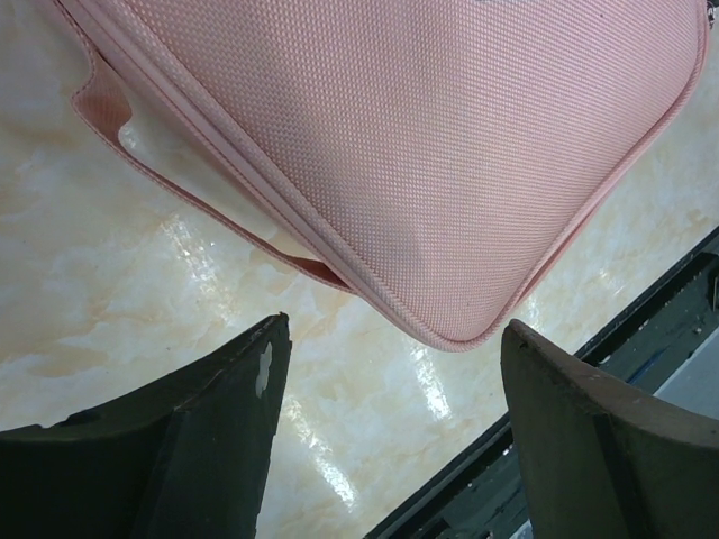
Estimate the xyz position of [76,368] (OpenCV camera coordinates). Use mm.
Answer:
(-128, 45, 228)

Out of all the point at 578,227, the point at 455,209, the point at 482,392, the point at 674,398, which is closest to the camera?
the point at 455,209

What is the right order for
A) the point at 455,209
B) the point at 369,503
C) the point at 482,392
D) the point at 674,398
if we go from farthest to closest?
1. the point at 674,398
2. the point at 482,392
3. the point at 369,503
4. the point at 455,209

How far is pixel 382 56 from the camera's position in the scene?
142 millimetres

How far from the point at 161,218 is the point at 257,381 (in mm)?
134

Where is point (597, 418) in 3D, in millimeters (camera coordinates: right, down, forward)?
(38, 24, 75)

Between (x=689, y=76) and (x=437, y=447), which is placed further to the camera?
(x=437, y=447)

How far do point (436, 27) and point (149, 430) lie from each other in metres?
0.14

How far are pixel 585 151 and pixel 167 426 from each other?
197 millimetres

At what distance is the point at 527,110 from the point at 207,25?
11.5cm

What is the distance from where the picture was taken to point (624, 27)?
0.19 metres

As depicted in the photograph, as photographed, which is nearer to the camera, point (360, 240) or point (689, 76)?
point (360, 240)

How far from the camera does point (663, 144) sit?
1.344 ft

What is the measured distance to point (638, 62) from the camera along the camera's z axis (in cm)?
20.4

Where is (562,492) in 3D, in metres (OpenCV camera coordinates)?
(0.040, 0.044, 0.092)

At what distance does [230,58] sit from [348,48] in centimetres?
3.4

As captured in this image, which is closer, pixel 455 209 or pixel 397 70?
pixel 397 70

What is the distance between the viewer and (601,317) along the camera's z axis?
0.45 meters

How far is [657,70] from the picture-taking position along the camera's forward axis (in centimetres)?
21.5

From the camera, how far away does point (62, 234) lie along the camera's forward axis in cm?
20.7

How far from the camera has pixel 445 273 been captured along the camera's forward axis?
186 mm

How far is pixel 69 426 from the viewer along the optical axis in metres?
0.07

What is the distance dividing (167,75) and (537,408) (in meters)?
0.12
